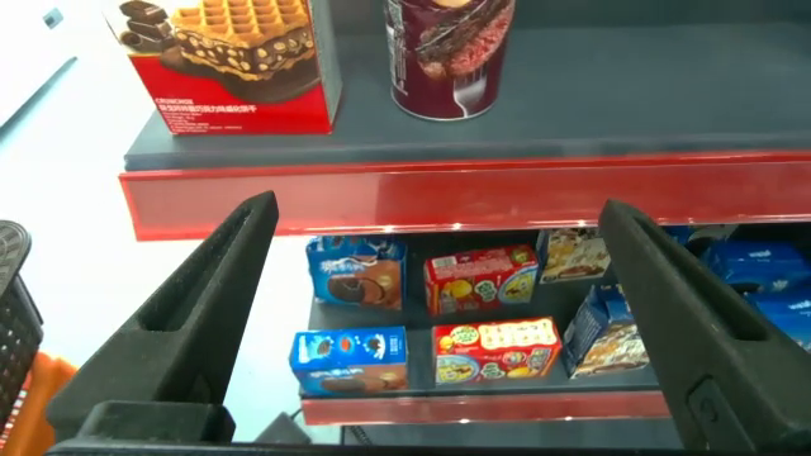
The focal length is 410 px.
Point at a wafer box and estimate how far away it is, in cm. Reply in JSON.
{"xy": [235, 57], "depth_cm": 20.6}
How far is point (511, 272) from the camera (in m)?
0.582
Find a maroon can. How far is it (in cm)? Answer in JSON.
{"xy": [446, 33], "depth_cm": 20.8}
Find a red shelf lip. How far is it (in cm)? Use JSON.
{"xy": [722, 185], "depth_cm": 22.8}
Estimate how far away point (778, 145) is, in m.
0.223
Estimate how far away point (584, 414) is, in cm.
56.7
